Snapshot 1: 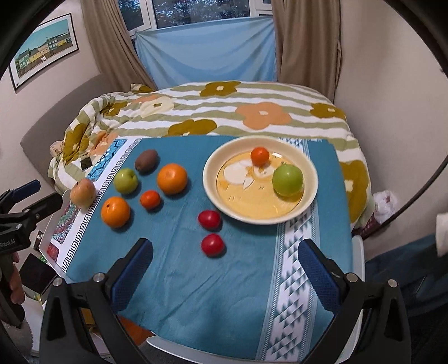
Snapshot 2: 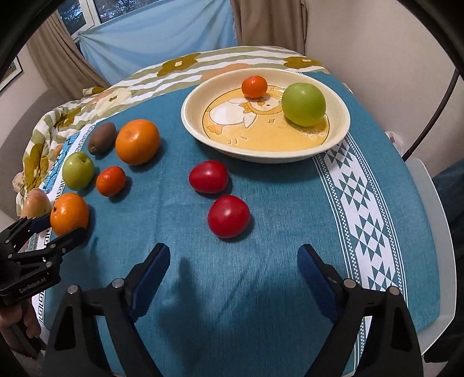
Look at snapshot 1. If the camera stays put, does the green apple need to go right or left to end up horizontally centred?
right

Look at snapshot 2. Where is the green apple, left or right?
right

